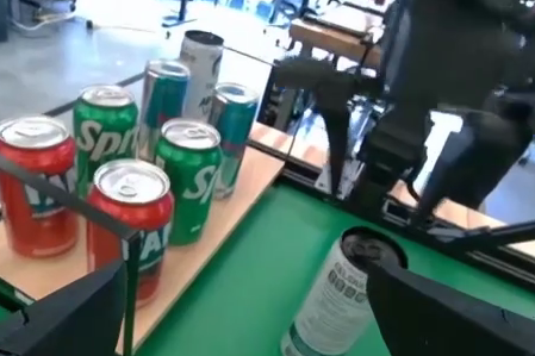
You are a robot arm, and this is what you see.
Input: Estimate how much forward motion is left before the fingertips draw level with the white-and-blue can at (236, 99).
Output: ~34.6 centimeters
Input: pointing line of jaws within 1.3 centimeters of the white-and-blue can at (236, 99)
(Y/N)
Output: N
